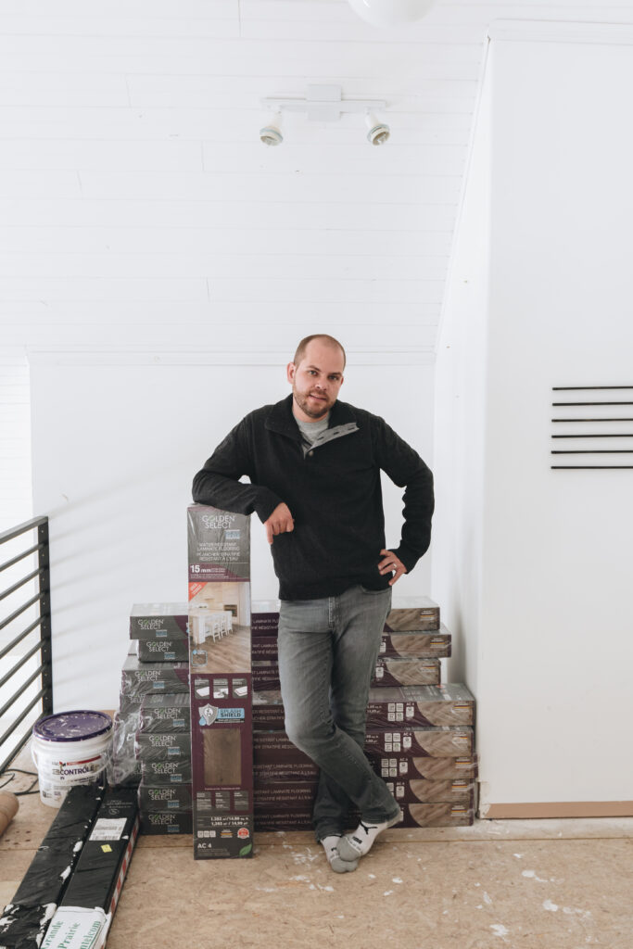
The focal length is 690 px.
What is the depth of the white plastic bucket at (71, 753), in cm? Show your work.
Opposite edges: (58, 713), (58, 808)
Real span ≈ 31.2 cm
Apparent span = 808 - 713 = 95 px
Depth = focal length · real span / apparent span = 690 · 31.2 / 95 = 226.6 cm
